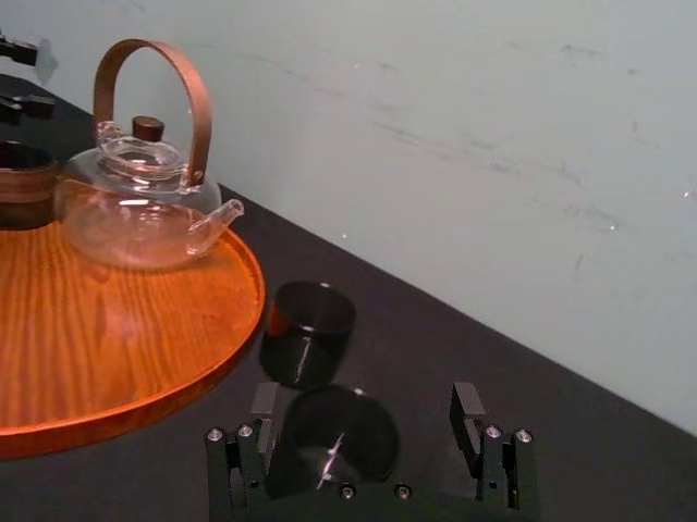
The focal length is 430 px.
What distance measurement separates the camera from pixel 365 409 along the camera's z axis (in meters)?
0.272

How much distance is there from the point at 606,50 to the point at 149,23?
593 mm

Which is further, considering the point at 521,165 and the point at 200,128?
the point at 521,165

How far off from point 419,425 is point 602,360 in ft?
0.854

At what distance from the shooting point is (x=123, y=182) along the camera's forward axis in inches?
14.20

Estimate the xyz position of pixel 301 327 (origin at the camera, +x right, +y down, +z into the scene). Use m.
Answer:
(-0.035, 0.043, 0.304)

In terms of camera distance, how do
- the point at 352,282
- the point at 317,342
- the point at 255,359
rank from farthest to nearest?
the point at 352,282
the point at 255,359
the point at 317,342

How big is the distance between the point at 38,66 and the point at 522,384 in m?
0.940

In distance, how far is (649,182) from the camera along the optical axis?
1.317 ft

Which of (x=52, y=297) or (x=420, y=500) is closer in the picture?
(x=420, y=500)

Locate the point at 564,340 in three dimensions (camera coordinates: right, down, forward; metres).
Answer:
(0.240, 0.082, 0.478)

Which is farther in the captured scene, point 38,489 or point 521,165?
point 521,165

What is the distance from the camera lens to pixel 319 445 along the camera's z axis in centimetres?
27.9

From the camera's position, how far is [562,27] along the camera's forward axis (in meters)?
0.394

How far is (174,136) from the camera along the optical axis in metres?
0.657

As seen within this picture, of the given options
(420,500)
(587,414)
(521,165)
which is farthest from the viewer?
(521,165)

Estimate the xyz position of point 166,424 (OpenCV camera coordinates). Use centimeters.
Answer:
(-11.8, 10.0, 27.1)

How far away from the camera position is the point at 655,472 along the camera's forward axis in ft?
1.204

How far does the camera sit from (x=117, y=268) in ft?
1.259

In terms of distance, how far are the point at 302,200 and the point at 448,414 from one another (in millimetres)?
344

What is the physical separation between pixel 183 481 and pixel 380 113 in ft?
1.360

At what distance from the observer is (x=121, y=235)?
362 millimetres

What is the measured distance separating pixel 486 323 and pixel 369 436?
0.938 feet
